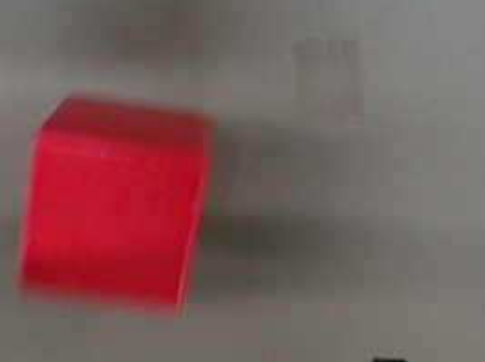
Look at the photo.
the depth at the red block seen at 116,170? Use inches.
8 inches from the camera.
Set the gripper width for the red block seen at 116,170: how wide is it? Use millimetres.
Something like 48 millimetres.
